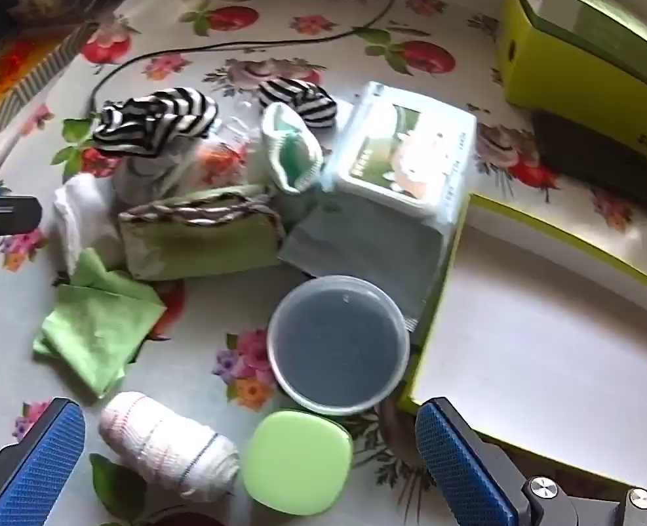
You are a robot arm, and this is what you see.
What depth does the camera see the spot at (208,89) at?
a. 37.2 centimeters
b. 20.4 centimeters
a

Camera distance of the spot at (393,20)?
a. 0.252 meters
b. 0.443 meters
b

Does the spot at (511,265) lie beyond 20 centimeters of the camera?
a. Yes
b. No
a

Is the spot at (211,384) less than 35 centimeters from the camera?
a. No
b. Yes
b

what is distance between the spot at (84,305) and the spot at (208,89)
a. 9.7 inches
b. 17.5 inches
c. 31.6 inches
a

